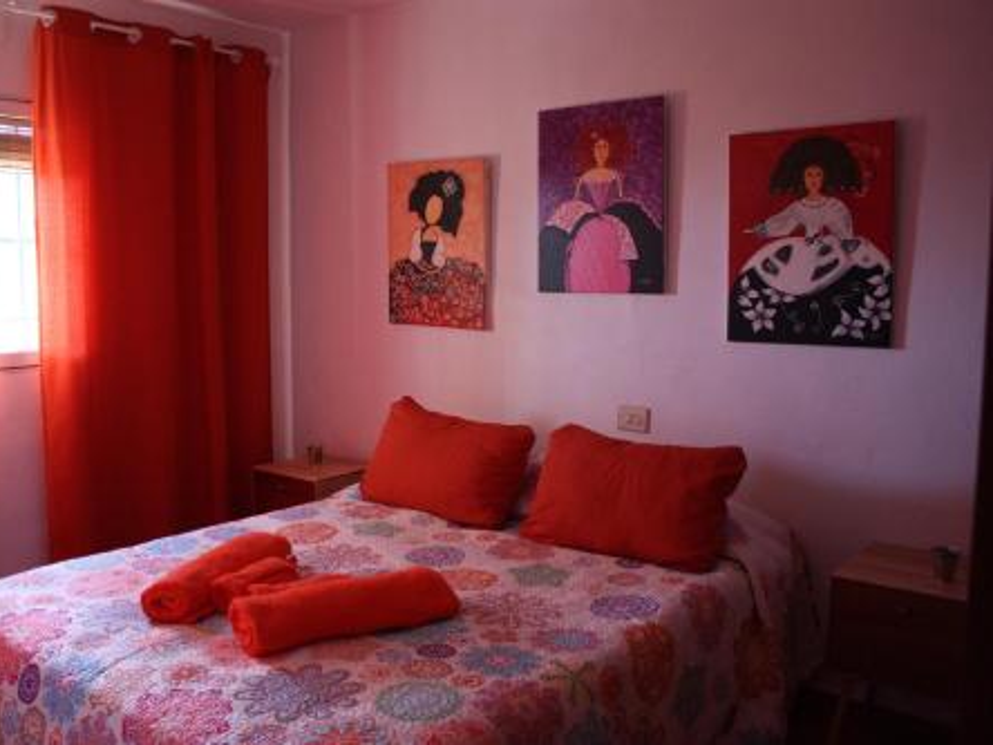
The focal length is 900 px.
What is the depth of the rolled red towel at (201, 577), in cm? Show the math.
Endpoints: (149, 620), (282, 535)
Actual size: about 39.6 cm
Size in pixels = sqrt((282 - 149)^2 + (620 - 535)^2) = 158 px
Distance = focal length * actual size / size in pixels = 900 * 39.6 / 158 = 225.6 cm
